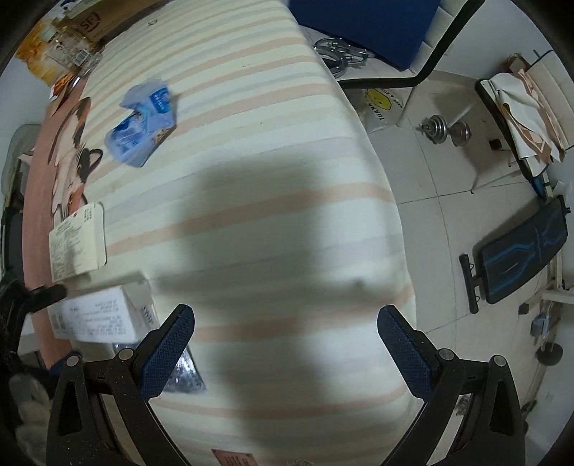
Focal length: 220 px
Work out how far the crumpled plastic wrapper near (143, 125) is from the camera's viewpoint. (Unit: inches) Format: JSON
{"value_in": 5.9}
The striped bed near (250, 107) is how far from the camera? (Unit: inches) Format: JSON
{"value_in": 6.3}
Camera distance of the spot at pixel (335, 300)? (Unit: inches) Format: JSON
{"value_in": 5.8}
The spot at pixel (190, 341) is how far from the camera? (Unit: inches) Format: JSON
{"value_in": 6.3}
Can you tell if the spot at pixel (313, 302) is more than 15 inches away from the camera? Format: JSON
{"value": false}
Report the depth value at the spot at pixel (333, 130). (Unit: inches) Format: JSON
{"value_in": 6.0}
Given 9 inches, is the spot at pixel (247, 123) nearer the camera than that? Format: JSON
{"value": true}
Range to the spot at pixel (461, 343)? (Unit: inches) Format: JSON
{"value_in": 30.0}
